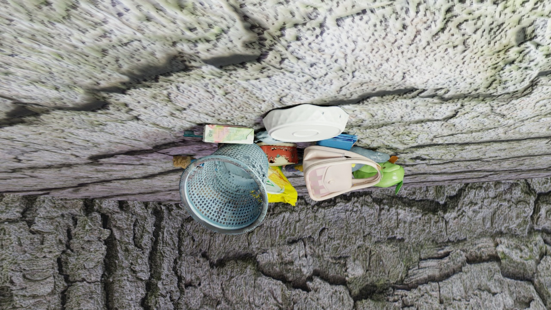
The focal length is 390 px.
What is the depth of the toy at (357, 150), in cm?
130.7
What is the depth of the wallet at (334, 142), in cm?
115.0
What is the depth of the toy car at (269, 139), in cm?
107.4
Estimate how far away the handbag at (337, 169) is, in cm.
119.0
